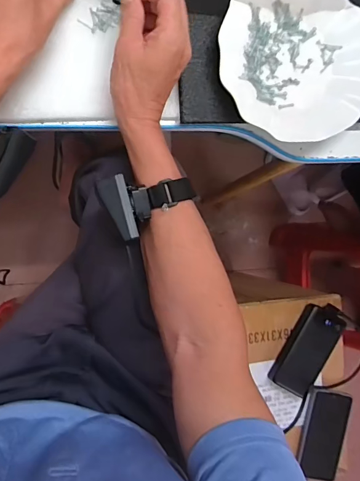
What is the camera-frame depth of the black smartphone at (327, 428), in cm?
67.6
